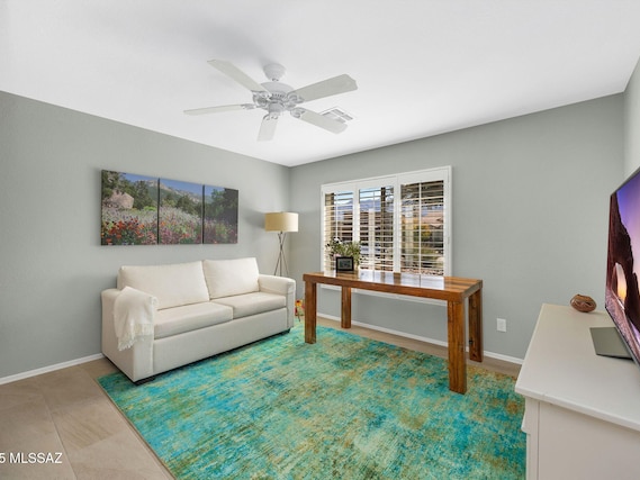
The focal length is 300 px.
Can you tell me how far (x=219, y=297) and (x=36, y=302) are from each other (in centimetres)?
157

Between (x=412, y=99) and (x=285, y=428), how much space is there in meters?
2.66

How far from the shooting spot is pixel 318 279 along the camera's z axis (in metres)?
3.33

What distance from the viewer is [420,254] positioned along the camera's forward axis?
348 centimetres

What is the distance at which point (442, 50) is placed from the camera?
1.87 m

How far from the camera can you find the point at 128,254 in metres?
3.21

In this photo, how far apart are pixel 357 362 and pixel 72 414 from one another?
7.15ft

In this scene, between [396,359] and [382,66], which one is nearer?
[382,66]

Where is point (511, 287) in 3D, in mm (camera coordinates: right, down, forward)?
(1859, 460, 2890)

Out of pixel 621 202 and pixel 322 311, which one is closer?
pixel 621 202

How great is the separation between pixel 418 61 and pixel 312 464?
8.27 feet

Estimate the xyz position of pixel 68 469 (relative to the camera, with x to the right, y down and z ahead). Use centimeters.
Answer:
(-132, 120, 159)

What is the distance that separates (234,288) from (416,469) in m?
2.69

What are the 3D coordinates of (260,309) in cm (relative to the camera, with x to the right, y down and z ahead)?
(-66, 78, 336)

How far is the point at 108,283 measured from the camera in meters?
3.06

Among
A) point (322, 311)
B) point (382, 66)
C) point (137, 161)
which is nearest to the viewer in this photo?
point (382, 66)

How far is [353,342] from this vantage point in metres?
3.39

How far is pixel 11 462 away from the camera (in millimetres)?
1639

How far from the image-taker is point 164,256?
348 cm

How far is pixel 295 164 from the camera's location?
4.81m

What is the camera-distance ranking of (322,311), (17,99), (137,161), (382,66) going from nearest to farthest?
(382,66), (17,99), (137,161), (322,311)

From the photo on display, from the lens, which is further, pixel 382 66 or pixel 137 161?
pixel 137 161

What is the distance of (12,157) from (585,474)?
3.93 m
